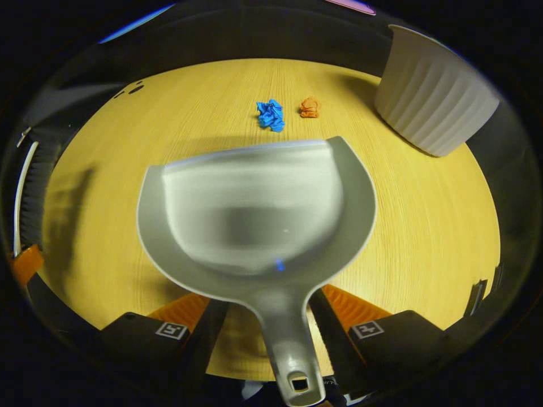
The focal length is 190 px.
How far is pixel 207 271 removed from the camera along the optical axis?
13.3 cm

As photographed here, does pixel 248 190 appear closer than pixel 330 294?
No

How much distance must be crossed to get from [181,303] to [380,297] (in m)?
0.175

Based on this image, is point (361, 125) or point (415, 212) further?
point (361, 125)

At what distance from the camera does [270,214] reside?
161 millimetres

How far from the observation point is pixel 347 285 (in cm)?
13.7

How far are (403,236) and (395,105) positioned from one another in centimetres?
21.2

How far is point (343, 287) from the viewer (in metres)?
0.136

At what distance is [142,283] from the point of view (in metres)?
0.132

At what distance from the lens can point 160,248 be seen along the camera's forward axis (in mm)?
118

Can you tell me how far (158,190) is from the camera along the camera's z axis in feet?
0.506

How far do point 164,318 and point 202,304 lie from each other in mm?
31

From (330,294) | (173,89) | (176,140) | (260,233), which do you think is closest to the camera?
(330,294)

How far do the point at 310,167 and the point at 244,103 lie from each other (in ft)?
0.534

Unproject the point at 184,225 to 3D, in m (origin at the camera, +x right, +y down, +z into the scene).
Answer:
(-0.081, 0.023, 0.154)

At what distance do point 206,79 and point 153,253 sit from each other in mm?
380

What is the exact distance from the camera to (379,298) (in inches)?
5.09

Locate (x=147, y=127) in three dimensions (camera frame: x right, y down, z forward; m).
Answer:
(-0.201, -0.144, 0.220)

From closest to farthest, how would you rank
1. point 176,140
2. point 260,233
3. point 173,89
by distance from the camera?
point 260,233 < point 176,140 < point 173,89

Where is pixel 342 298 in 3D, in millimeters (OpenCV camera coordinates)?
(51, 76, 106)

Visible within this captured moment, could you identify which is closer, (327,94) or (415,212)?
(415,212)

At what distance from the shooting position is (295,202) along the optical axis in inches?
6.50

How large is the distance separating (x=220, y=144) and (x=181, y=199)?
0.088 meters
